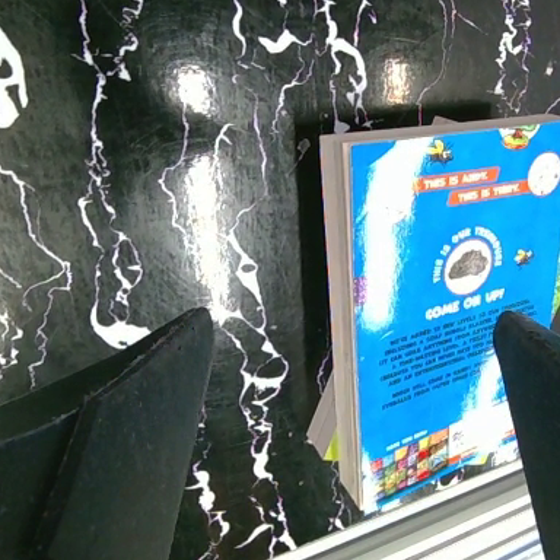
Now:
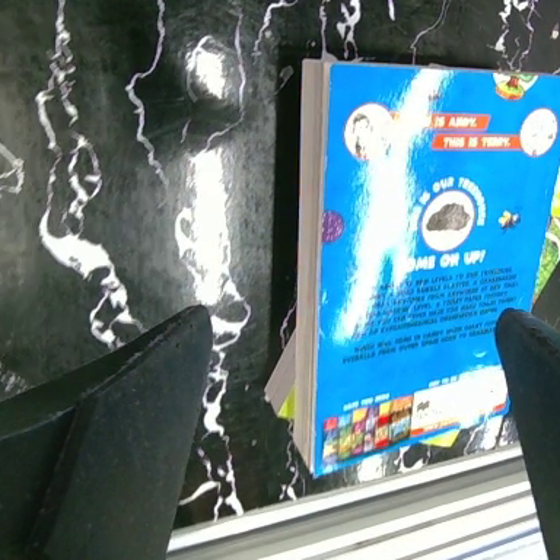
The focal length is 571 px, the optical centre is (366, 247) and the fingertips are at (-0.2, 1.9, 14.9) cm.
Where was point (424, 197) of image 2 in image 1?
[445, 250]
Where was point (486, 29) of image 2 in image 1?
[484, 76]
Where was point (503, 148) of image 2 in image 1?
[513, 193]
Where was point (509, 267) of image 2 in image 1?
[527, 299]
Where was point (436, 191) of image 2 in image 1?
[455, 243]
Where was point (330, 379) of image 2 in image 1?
[372, 426]
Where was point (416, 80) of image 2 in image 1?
[429, 147]
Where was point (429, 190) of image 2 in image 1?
[448, 242]
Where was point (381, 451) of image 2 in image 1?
[423, 482]
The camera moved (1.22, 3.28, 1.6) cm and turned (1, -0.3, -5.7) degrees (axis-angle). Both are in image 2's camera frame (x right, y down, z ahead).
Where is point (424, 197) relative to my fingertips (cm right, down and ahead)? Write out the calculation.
Same point in image 1: (445, 250)
Lens distortion: small
Corrected for the turn = (445, 250) rotated by (-1, 0.3, 5.7) degrees = (447, 268)
Shift in y = 268 − 197 = 71 px
Pixels from centre = 268 − 247 = 21 px
Depth = (focal length × move down − pixels from centre × move ahead) ÷ shift = (571 × 3.28 − 21 × 1.6) ÷ 71 = (1872.88 − 33.6) ÷ 71 = 1839.28 ÷ 71 = 25.9 cm
Right of the camera = (x − centre x) × depth ÷ focal length = (424 − 366) × 25.9 ÷ 571 = 2.6 cm
Down from the camera = (y − centre y) × depth ÷ focal length = (197 − 247) × 25.9 ÷ 571 = -2.3 cm
Offset = (right, down, depth) − fingertips = (2.6, -2.3, 25.9) − (-0.2, 1.9, 14.9) = (2.8, -4.2, 11.0) cm
Is that point where the fingertips would close? no
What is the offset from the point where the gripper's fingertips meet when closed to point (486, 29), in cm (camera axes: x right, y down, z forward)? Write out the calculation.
Same point in image 1: (484, 76)
Lens distortion: small
Corrected for the turn = (484, 76) rotated by (-1, 0.3, 5.7) degrees = (502, 99)
Shift in y = 99 − 29 = 70 px
Pixels from centre = 99 − 247 = -148 px
Depth = (focal length × move down − pixels from centre × move ahead) ÷ shift = (571 × 3.28 − (-148) × 1.6) ÷ 70 = (1872.88 − (-236.8)) ÷ 70 = 2109.68 ÷ 70 = 30.1 cm
Right of the camera = (x − centre x) × depth ÷ focal length = (486 − 366) × 30.1 ÷ 571 = 6.3 cm
Down from the camera = (y − centre y) × depth ÷ focal length = (29 − 247) × 30.1 ÷ 571 = -11.5 cm
Offset = (right, down, depth) − fingertips = (6.3, -11.5, 30.1) − (-0.2, 1.9, 14.9) = (6.5, -13.4, 15.2) cm
Is that point where the fingertips would close? no
